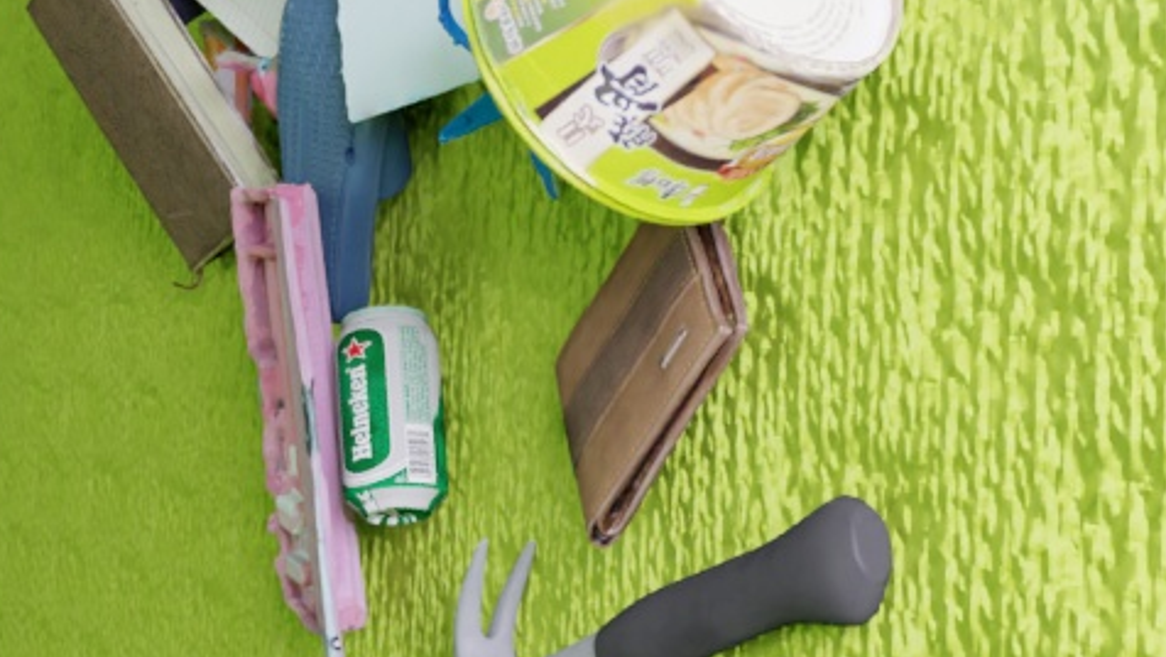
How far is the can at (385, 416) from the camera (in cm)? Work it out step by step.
Edges: (385, 305), (397, 527)
Real size: about 11.0 cm
Size in the image = sqrt((397 - 385)^2 + (527 - 305)^2) = 222 px
Focal length: about 2250 px
Depth = focal length * real size / size in the image = 2250 * 11.0 / 222 = 111.5 cm
